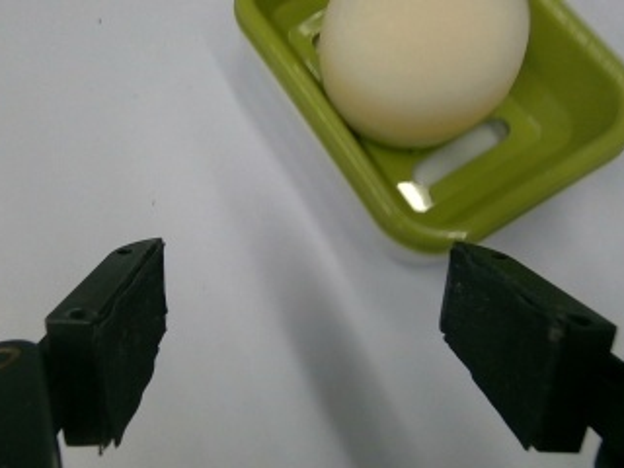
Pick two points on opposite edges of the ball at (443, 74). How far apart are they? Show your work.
Real span ≈ 6.2 cm
Edges: (320, 74), (517, 74)
Span in pixels = 517 - 320 = 197 px
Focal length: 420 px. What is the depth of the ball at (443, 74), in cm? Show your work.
Distance from the camera = focal length · real span / span in pixels = 420 · 6.2 / 197 = 13.2 cm
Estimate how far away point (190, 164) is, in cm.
17.7
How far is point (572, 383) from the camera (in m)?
0.065
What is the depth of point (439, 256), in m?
0.158
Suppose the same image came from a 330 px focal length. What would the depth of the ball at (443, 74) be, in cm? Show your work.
Distance from the camera = focal length · real span / span in pixels = 330 · 6.2 / 197 = 10.4 cm
